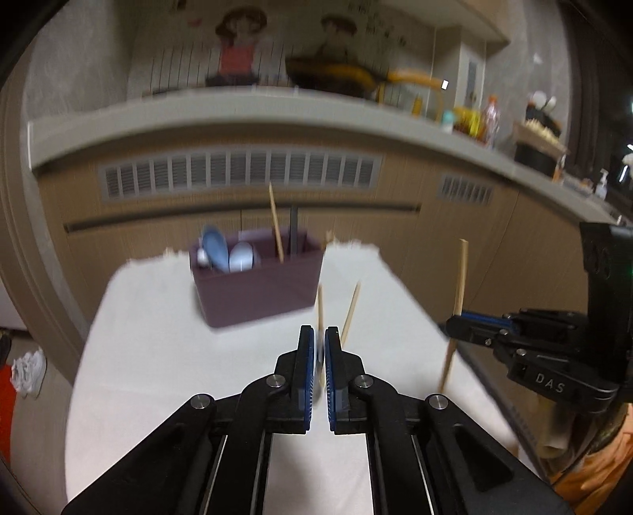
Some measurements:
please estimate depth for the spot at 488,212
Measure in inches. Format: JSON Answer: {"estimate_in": 26.7}
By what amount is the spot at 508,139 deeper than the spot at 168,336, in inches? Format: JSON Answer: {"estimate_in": 16.9}
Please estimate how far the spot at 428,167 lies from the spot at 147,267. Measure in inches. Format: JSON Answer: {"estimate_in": 26.9}
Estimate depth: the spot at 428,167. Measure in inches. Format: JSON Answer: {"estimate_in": 20.5}
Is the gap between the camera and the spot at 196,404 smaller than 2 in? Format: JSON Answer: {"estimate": false}
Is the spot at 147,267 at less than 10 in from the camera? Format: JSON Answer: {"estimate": false}
